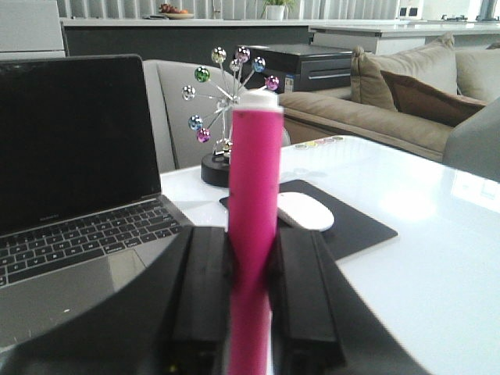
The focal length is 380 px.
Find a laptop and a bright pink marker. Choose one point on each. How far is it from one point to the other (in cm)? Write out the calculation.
Laptop: pixel (87, 219), depth ≈ 51.1 cm
Bright pink marker: pixel (258, 116), depth ≈ 9.9 cm
Offset across the image ≈ 23.1 cm
Depth offset = 51.1 − 9.9 = 41.2 cm
Total distance = √(offset across the image² + depth offset²) = √(23.1² + 41.2²) = 47.2 cm
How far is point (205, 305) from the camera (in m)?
0.081
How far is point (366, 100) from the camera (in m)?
1.692
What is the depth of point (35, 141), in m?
0.481
